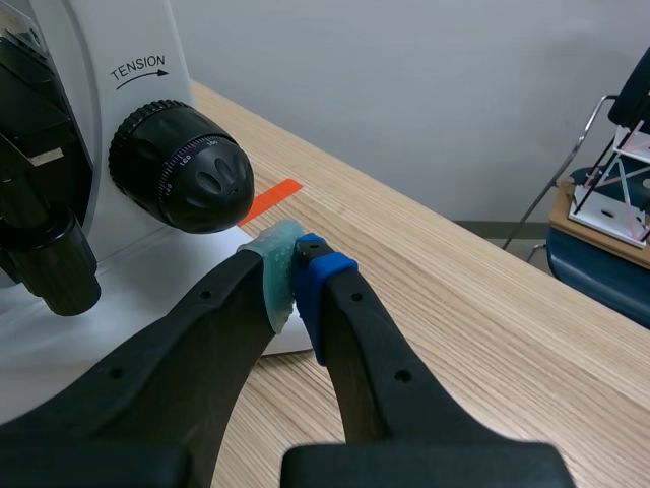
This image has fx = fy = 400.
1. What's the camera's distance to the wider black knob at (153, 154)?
177 millimeters.
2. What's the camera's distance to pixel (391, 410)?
60 millimeters.
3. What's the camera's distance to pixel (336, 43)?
945 millimeters.
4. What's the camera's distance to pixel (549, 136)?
1122 millimeters.
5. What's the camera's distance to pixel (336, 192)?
408 millimeters.
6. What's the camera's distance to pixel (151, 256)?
231 millimeters.
